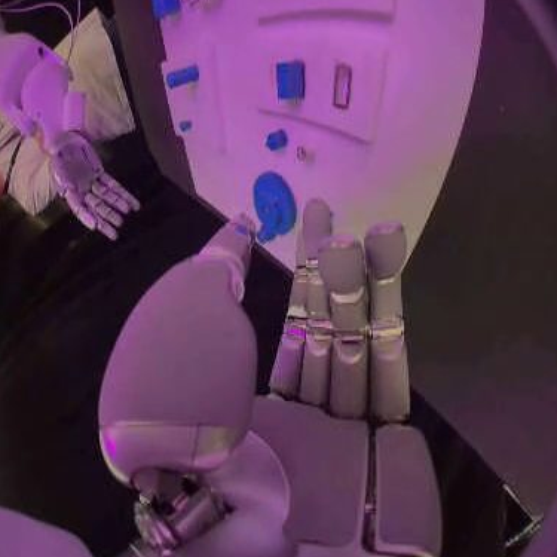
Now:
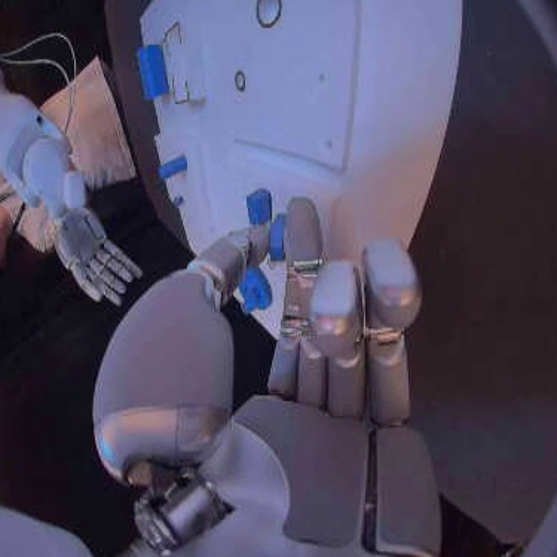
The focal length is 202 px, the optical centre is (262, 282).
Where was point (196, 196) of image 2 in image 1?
[207, 117]
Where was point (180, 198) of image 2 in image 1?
[187, 122]
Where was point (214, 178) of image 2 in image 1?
[231, 79]
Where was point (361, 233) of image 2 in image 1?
[416, 89]
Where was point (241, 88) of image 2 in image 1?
out of view
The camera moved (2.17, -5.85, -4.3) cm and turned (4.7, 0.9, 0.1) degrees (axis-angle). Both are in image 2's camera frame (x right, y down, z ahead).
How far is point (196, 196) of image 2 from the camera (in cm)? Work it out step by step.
In image 1: (207, 117)
Lens distortion: too large to triangulate
Estimated depth ≈ 28.4 cm
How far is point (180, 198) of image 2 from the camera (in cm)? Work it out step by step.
In image 1: (187, 122)
Lens distortion: too large to triangulate
Estimated depth ≈ 31.7 cm
